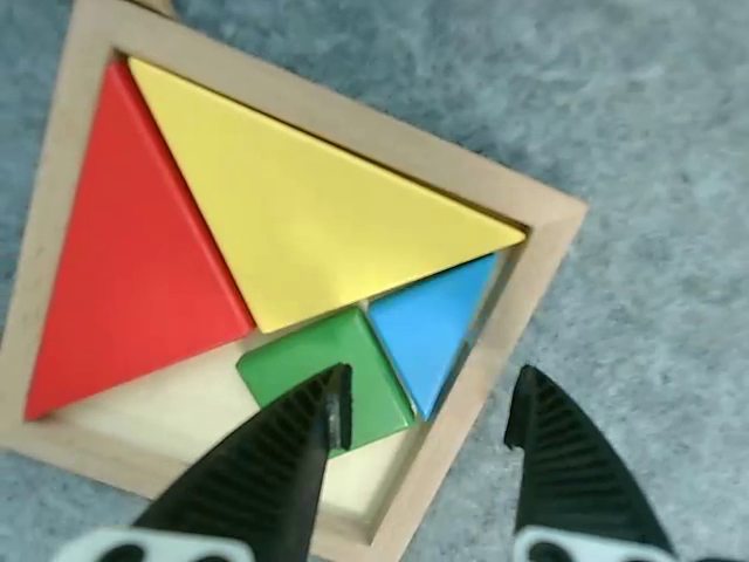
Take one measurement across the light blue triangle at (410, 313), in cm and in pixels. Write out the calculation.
Real span ≈ 2.3 cm
Edge pixels: (379, 299), (463, 338)
Span in pixels = √((463 − 379)² + (338 − 299)²) = 93 px
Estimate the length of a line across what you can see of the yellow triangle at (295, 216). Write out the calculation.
Real span ≈ 4.4 cm
Edge pixels: (252, 312), (328, 144)
Span in pixels = √((328 − 252)² + (312 − 144)²) = 184 px
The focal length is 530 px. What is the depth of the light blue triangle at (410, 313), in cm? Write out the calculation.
Distance from the camera = focal length × real span / span in pixels = 530 × 2.3 / 93 = 13.1 cm
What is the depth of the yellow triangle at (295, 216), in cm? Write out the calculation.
Distance from the camera = focal length × real span / span in pixels = 530 × 4.4 / 184 = 12.7 cm
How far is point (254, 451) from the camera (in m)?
0.094
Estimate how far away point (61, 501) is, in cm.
15.9
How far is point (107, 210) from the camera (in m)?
0.123
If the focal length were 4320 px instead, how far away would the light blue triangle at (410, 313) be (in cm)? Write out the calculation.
Distance from the camera = focal length × real span / span in pixels = 4320 × 2.3 / 93 = 106.8 cm
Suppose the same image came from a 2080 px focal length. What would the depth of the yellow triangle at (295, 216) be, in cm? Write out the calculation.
Distance from the camera = focal length × real span / span in pixels = 2080 × 4.4 / 184 = 49.7 cm
